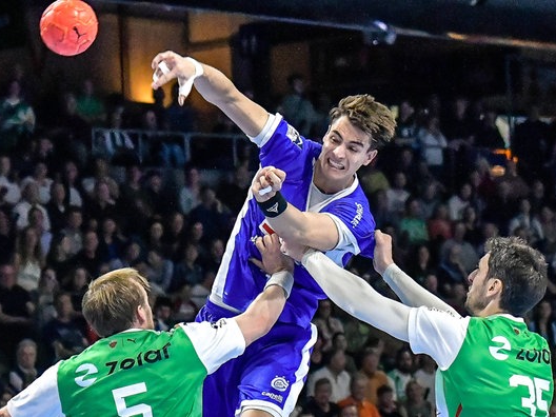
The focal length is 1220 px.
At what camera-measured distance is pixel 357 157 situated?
6.02m

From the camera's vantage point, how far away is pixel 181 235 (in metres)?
13.8

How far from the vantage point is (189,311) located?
13072 millimetres

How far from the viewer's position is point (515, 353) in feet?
17.6

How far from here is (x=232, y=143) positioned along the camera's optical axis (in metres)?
15.7

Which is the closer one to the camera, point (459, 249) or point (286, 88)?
point (459, 249)

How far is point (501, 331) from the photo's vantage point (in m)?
5.37

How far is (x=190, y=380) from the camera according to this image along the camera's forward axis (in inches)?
203

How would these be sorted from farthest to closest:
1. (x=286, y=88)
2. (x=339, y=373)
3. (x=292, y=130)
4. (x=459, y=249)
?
(x=286, y=88)
(x=459, y=249)
(x=339, y=373)
(x=292, y=130)

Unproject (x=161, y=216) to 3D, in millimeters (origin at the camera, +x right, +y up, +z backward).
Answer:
(-1327, -90, -13929)

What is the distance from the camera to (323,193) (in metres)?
6.14

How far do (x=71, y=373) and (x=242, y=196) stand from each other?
9.74 meters

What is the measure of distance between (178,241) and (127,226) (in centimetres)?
61

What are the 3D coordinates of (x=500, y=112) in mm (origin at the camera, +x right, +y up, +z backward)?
(3452, 1494, -19074)

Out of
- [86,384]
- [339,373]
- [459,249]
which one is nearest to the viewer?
[86,384]

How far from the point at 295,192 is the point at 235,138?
31.7ft

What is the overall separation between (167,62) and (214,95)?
0.38m

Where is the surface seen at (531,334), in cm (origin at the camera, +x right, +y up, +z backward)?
(113, -56, -549)

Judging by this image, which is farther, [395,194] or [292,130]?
[395,194]

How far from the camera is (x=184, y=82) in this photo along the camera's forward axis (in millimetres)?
5463

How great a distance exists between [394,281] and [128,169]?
8250mm

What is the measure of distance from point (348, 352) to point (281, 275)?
796 cm

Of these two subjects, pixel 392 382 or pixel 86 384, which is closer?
pixel 86 384
